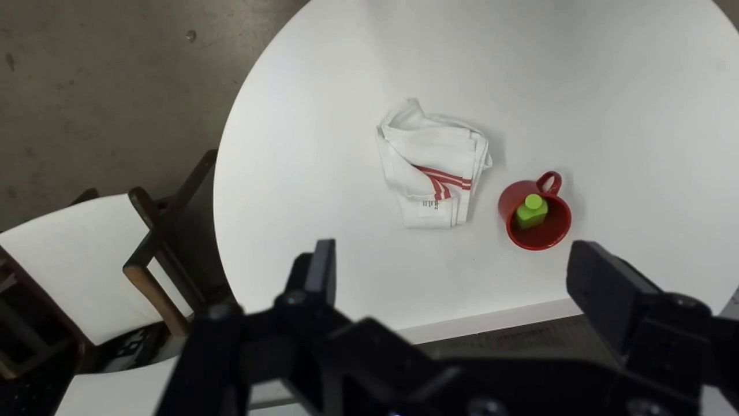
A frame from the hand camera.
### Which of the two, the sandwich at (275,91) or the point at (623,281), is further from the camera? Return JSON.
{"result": null}

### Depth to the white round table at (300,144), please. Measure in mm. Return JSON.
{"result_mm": 708}

